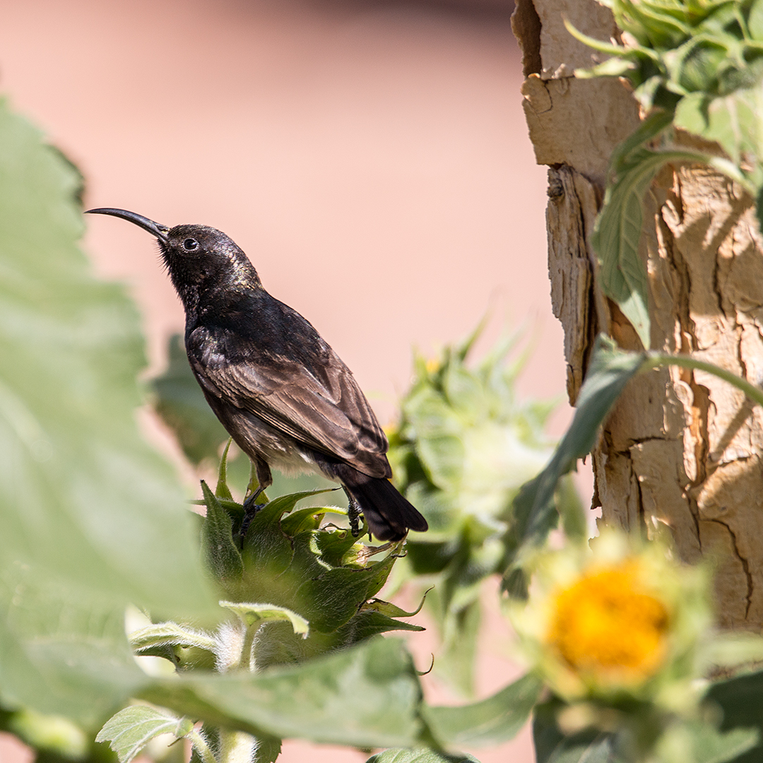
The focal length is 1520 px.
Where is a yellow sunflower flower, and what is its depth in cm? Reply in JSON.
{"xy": [614, 622], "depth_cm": 40.3}
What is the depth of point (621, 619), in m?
0.403
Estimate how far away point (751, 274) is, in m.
0.609
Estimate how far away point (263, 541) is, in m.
0.584
